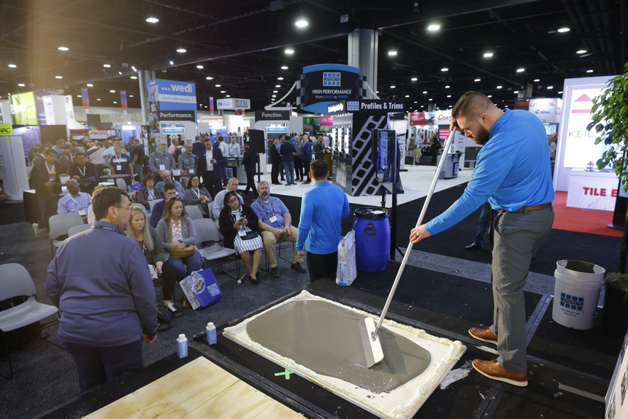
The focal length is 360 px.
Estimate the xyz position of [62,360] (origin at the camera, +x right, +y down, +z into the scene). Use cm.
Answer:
(-200, 120, 289)

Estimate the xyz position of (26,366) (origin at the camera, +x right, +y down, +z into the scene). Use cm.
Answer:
(-222, 121, 280)

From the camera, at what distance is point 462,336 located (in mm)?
2578

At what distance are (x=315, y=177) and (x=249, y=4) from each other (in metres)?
8.25

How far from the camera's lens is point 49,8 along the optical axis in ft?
30.6

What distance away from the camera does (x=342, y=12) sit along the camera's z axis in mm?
9773

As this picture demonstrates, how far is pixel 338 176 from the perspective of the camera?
1186 centimetres

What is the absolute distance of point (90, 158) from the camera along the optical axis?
9.24 m

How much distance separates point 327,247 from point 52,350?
251 cm

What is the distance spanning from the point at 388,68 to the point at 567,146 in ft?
38.1

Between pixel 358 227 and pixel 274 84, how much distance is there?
22787mm

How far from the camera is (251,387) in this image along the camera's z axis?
1.96 metres

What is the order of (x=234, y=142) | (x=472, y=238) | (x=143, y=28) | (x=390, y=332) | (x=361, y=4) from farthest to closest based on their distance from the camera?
(x=234, y=142)
(x=143, y=28)
(x=361, y=4)
(x=472, y=238)
(x=390, y=332)

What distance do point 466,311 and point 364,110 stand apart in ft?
24.2

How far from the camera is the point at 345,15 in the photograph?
9.66 meters

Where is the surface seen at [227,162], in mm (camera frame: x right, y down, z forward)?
(-2575, -1401, 10820)

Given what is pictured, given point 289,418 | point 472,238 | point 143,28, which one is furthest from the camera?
point 143,28

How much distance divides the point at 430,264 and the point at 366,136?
5725 millimetres

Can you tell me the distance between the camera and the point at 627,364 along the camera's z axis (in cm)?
154

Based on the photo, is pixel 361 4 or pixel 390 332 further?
pixel 361 4

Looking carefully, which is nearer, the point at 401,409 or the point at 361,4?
the point at 401,409

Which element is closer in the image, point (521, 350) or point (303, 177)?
point (521, 350)

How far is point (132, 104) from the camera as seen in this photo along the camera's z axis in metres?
34.2
